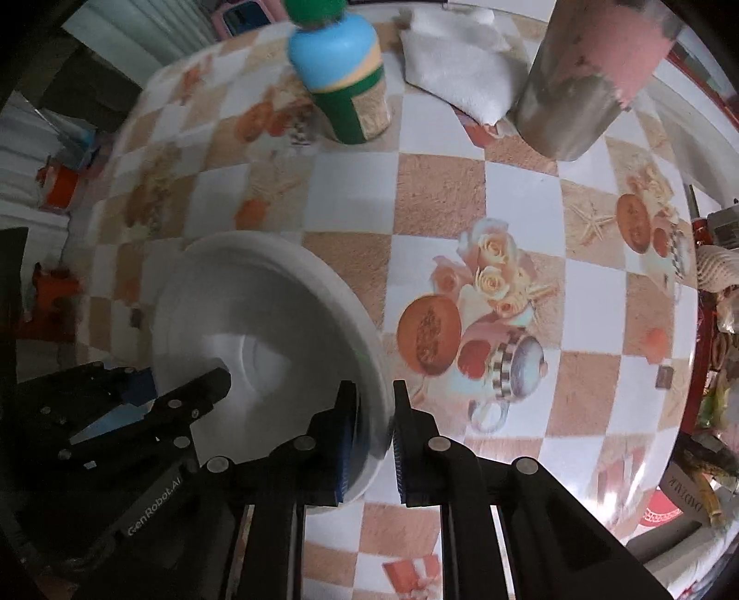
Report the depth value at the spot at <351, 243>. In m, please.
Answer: About 0.188 m.
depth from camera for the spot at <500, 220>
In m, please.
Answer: About 0.172 m.
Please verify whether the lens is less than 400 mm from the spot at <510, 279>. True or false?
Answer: True.
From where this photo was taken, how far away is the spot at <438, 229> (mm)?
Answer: About 180 mm.
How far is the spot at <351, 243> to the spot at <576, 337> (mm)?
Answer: About 172 mm.
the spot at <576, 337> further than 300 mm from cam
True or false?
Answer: False.
